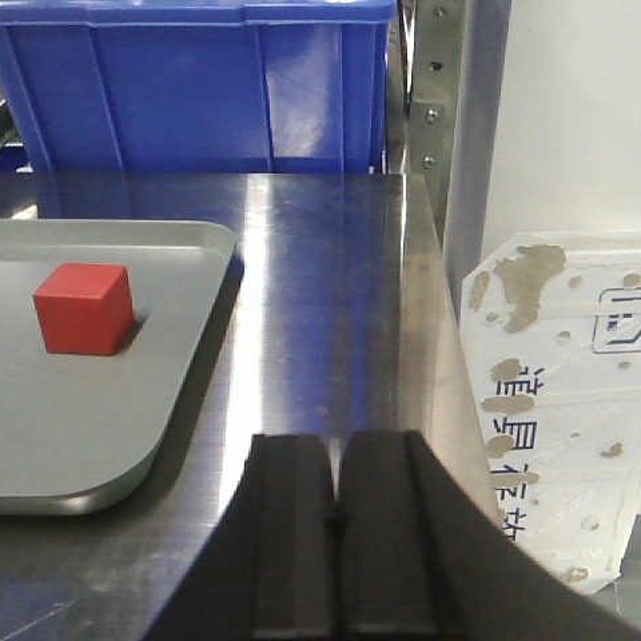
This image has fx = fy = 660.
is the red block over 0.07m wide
Nope
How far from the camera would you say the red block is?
0.32m
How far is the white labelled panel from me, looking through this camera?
0.92m
